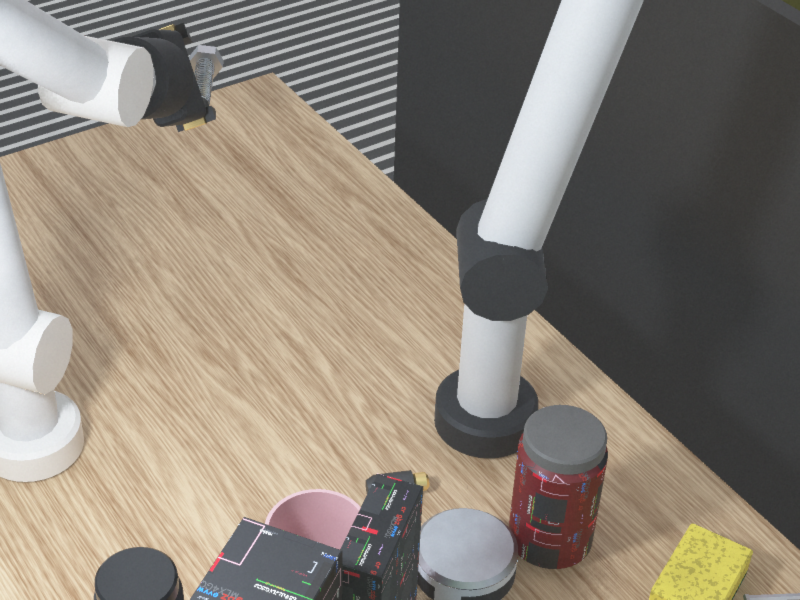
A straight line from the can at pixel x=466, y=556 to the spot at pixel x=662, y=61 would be 57.7 centimetres long.
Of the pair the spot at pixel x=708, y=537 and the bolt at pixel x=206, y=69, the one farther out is the bolt at pixel x=206, y=69.
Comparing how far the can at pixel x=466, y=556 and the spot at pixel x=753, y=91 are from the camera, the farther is the spot at pixel x=753, y=91.
